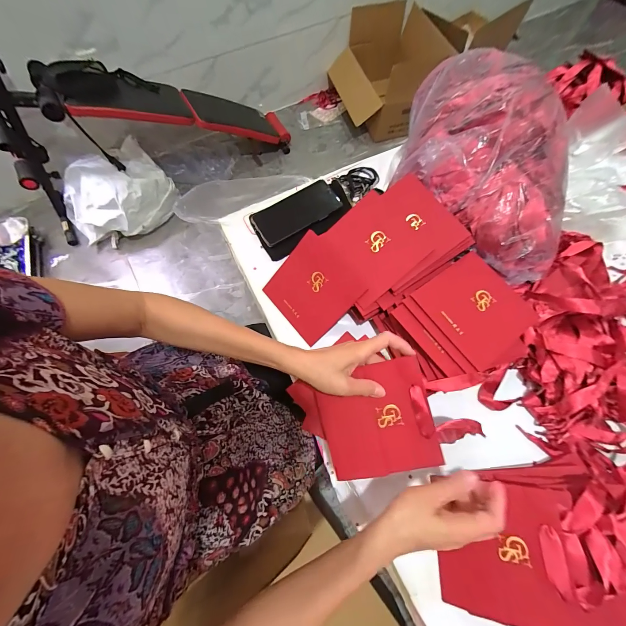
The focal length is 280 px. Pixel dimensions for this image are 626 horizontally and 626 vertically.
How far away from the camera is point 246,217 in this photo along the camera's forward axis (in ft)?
1.853

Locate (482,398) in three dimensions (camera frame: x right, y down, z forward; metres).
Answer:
(0.265, 0.135, 0.444)

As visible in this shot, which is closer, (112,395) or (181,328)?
(112,395)

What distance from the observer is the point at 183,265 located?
4.883 feet

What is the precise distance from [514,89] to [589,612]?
653 mm

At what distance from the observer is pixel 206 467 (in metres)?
0.398

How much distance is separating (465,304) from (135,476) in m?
0.447

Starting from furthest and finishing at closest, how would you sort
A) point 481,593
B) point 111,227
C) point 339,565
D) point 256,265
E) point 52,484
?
point 111,227, point 256,265, point 481,593, point 339,565, point 52,484

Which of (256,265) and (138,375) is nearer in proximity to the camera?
(138,375)

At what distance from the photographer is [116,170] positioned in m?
1.376

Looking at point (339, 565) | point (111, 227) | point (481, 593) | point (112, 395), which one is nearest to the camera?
point (112, 395)

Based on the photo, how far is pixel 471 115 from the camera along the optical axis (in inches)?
16.79

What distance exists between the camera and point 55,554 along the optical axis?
0.168 meters

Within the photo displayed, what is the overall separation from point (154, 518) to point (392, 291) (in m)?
0.386

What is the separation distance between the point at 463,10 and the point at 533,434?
2.727 m

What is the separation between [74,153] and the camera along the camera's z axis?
1.555m

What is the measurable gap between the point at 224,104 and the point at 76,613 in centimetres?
196.0

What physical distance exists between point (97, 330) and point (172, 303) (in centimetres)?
8.6

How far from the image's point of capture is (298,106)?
6.202 feet

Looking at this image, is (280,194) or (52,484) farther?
(280,194)

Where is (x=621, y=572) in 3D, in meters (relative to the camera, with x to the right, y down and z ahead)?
(0.339, 0.285, 0.311)

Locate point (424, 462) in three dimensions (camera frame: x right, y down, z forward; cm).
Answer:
(14.0, 18.7, 35.4)

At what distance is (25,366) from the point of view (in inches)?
8.22
